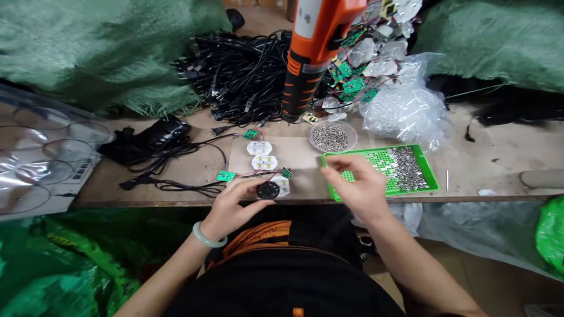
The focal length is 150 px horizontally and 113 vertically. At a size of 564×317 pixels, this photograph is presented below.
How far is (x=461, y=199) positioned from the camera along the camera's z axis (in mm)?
383

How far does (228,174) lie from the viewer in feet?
1.222

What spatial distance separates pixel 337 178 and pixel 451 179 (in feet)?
1.335

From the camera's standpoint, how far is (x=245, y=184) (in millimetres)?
279

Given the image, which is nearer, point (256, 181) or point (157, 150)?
point (256, 181)

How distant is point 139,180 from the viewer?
0.370 m

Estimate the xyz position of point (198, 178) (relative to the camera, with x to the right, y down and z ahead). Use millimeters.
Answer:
(-209, 66, 383)

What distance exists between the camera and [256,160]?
1.176 feet

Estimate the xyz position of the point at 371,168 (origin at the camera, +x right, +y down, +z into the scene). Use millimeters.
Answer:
(124, 18, 210)

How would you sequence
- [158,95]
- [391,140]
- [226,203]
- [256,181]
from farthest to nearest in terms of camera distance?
[391,140] → [158,95] → [256,181] → [226,203]

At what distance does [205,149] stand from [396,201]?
0.508m

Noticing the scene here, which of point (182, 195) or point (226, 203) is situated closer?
point (226, 203)

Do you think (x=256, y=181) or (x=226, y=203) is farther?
(x=256, y=181)

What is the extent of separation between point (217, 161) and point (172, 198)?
15.5cm

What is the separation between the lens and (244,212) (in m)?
0.265

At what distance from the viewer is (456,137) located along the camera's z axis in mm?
419

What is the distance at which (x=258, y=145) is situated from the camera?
0.366 m

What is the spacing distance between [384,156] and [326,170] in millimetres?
264

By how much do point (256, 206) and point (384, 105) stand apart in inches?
15.38

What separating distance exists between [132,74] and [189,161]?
0.830ft

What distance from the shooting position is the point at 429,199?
1.216ft

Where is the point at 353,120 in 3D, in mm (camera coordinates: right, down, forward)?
(205, -146, 426)

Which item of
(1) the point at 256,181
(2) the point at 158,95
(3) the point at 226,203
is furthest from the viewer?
(2) the point at 158,95
